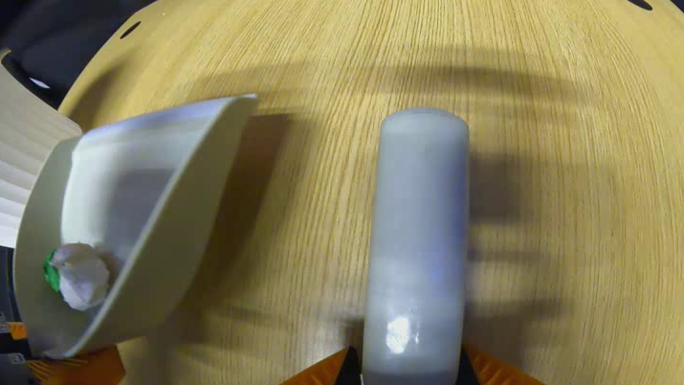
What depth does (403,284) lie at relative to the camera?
95mm

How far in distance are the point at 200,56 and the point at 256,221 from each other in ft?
0.648

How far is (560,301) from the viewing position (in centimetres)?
10.6

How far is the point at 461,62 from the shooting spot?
163 mm

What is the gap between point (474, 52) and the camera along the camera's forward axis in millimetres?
164

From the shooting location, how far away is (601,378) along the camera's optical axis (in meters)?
0.083

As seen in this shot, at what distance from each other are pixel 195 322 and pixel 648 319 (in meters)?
0.259

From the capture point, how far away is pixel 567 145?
130 millimetres

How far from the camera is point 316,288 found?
0.460 feet

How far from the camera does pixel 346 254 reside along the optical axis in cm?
14.2

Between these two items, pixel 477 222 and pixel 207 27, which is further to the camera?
pixel 207 27

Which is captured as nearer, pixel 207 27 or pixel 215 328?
pixel 215 328

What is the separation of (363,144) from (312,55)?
93 mm

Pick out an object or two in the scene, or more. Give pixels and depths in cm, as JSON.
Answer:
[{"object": "broom", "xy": [415, 253], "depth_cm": 9.6}]

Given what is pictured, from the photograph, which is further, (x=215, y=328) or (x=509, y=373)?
(x=215, y=328)

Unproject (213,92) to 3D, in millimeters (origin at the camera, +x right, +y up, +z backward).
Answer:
(-99, 86, -207)

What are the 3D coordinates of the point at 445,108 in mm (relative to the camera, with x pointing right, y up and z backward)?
(54, 53, -154)

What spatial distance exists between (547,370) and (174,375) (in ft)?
0.735
